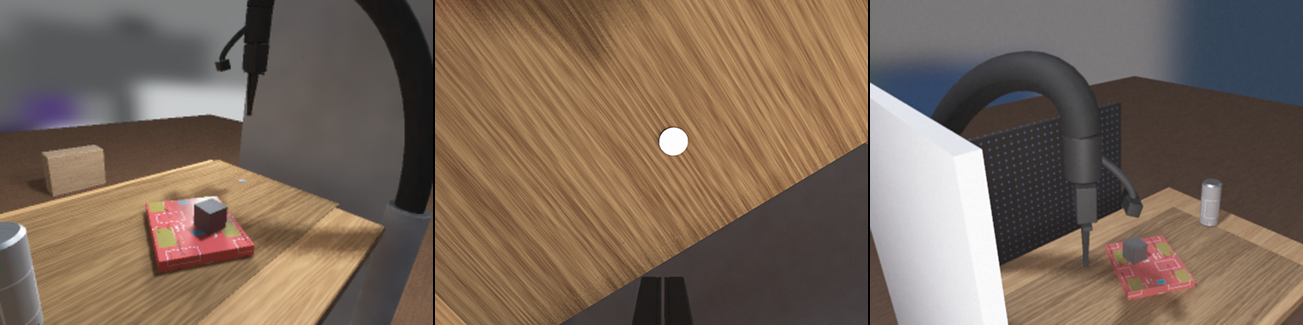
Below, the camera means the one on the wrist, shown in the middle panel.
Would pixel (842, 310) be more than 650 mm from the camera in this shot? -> No.
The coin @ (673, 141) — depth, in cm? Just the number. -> 31
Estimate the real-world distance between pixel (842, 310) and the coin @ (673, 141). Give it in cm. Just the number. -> 24
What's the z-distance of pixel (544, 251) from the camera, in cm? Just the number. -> 34
